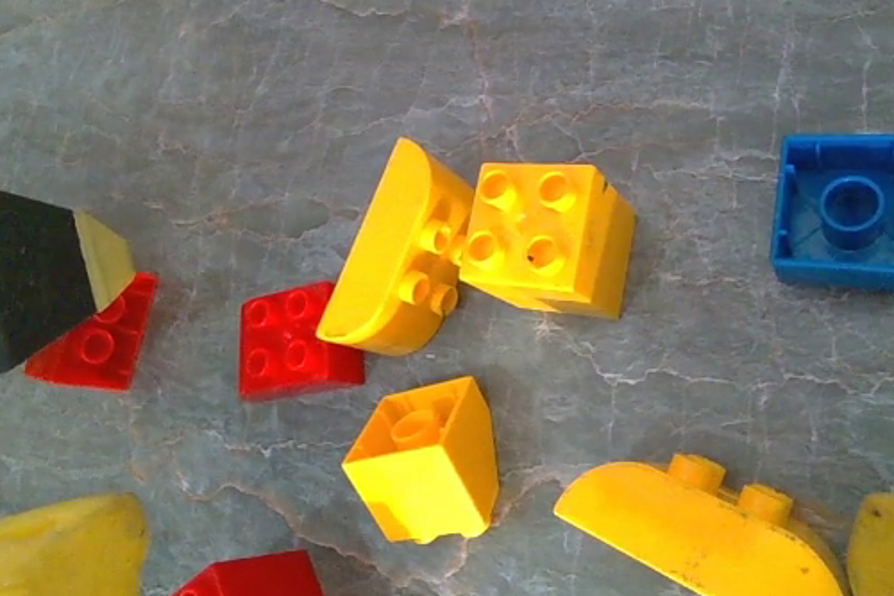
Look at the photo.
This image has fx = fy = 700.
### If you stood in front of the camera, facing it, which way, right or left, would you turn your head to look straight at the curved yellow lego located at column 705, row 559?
left

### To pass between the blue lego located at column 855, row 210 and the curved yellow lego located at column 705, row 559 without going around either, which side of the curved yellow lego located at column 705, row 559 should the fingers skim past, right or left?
right

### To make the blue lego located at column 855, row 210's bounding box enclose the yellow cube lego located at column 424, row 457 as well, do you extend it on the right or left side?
left

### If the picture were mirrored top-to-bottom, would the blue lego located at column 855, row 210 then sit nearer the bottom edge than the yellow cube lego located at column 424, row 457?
yes

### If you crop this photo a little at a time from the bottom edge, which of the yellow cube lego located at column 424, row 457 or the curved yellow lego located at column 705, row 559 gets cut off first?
the curved yellow lego

